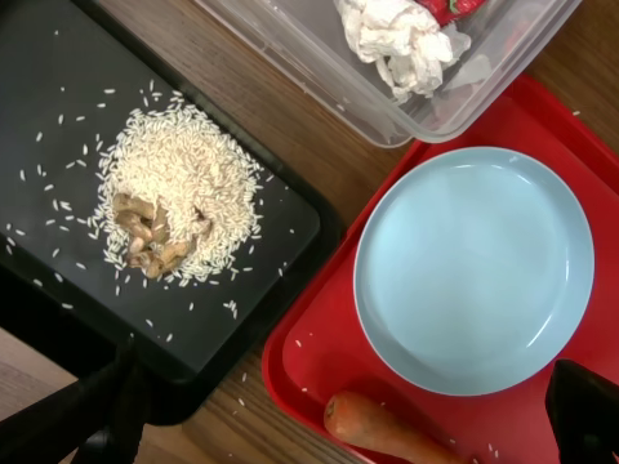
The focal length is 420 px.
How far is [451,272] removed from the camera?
31.3 centimetres

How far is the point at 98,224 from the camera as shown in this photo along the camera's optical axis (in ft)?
0.99

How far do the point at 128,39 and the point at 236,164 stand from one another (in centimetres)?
10.6

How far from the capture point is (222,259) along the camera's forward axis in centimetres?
30.6

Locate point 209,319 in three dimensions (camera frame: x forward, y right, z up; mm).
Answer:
(312, -72, -63)

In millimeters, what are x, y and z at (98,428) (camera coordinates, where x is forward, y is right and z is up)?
(83, -40, -38)

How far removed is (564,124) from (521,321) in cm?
15.6

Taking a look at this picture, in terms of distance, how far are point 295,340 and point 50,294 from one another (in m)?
0.17

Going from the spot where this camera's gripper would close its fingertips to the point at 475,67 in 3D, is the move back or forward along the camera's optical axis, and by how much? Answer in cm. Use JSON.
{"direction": "forward", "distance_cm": 14.5}

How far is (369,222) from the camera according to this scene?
0.958 ft

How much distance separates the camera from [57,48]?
0.940ft

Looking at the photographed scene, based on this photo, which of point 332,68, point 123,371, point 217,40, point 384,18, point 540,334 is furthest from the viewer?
point 540,334

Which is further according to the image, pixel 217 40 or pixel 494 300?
pixel 494 300

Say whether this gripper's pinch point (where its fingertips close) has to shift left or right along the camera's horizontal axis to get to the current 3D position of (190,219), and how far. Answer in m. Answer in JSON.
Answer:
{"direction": "left", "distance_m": 0.090}

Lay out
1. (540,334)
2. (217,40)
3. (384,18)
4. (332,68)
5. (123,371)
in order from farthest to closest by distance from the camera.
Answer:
(540,334) → (217,40) → (384,18) → (332,68) → (123,371)

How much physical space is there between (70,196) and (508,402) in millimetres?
367

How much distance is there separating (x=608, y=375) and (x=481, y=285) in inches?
5.76

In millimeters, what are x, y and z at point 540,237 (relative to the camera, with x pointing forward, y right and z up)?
(311, 181, -5)

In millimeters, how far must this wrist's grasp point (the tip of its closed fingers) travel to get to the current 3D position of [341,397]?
225

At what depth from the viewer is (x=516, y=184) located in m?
0.30

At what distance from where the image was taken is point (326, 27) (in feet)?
0.94

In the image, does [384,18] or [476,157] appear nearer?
[384,18]

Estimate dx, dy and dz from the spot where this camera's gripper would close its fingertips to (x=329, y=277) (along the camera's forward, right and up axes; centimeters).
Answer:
(21.5, 0.8, 0.0)

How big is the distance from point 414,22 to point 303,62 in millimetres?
79

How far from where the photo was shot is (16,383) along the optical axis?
31.6 cm

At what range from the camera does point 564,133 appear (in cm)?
29.9

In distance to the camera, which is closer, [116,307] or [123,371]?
[123,371]
